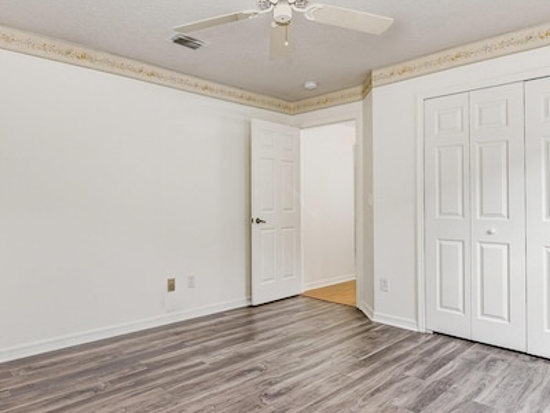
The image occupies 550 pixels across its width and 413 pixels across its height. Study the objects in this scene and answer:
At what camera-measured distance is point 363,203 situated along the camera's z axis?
4416 mm

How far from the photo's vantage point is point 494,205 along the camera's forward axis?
10.8 ft

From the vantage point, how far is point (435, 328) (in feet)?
11.9

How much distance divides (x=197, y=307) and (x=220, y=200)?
1.15 metres

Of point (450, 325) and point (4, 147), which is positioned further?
point (450, 325)

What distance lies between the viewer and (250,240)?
4592 mm

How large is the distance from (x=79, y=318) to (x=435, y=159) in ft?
10.9

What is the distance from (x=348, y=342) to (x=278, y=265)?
5.12 ft

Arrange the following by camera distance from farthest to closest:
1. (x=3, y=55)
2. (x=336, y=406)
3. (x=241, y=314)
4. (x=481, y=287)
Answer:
(x=241, y=314) > (x=481, y=287) > (x=3, y=55) > (x=336, y=406)

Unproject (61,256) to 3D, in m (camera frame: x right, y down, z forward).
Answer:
(-1.72, 0.40, 3.16)

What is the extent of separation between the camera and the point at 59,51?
3.13 metres

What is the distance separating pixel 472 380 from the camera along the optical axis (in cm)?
272

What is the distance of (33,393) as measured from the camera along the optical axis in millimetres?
2418

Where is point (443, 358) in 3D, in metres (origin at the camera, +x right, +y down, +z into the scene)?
(1.23, 1.12, 3.08)

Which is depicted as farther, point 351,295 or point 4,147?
point 351,295

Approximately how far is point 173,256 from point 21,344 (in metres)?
1.45

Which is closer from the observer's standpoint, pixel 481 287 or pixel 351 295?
pixel 481 287

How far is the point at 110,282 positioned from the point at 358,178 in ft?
9.05

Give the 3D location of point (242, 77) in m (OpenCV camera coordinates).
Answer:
(-0.34, -1.32, 4.12)

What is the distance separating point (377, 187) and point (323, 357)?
1.72 meters

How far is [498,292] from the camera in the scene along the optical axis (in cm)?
331

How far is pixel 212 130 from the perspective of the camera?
168 inches

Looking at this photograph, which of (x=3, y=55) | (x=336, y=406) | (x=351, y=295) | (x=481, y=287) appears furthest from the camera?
(x=351, y=295)
